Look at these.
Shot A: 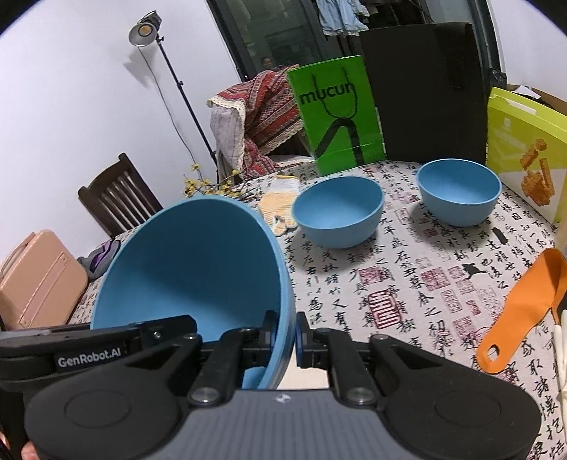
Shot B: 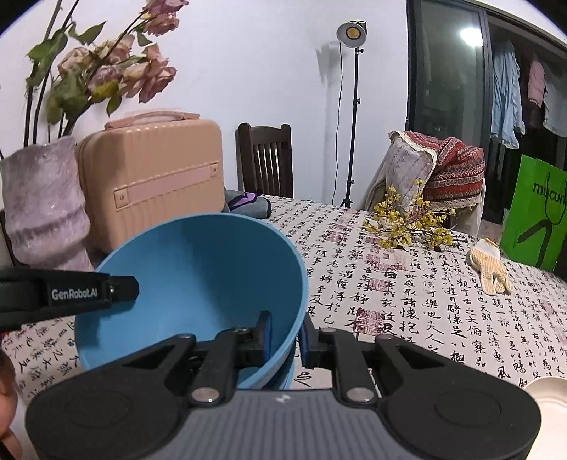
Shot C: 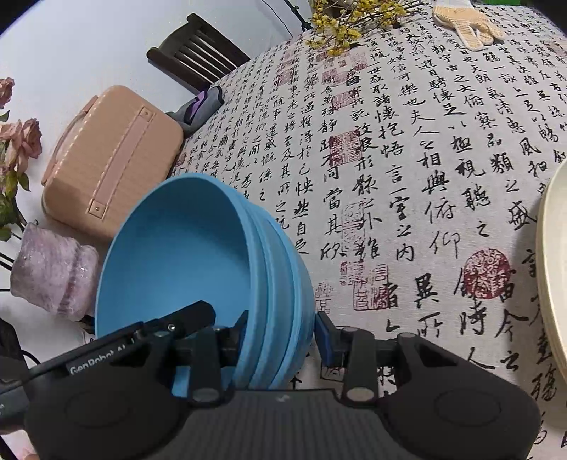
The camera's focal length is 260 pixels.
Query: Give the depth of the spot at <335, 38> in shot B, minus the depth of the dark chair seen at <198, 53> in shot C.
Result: 66.7cm
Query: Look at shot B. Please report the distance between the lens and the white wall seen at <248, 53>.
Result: 81.0cm
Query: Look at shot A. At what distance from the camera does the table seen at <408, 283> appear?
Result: 33.8cm
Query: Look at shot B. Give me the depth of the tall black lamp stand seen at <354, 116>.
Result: 159.1cm
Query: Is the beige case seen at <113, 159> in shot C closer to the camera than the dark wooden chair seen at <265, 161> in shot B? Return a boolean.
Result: true
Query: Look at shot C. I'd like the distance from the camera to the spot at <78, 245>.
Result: 35.2cm
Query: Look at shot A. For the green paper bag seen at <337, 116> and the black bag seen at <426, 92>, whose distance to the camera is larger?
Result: the green paper bag
